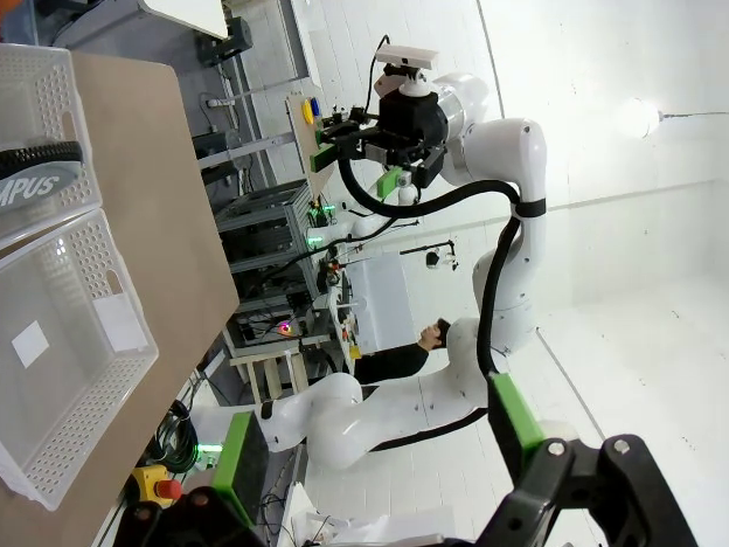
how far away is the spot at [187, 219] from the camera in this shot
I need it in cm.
About 82.1 cm.
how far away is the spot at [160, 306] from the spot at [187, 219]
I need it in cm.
About 22.7 cm.
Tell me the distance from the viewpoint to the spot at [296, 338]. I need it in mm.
About 2501 mm.
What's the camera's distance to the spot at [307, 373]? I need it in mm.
About 2811 mm.
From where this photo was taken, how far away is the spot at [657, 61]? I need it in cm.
About 330.7 cm.
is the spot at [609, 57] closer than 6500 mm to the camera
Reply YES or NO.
YES.
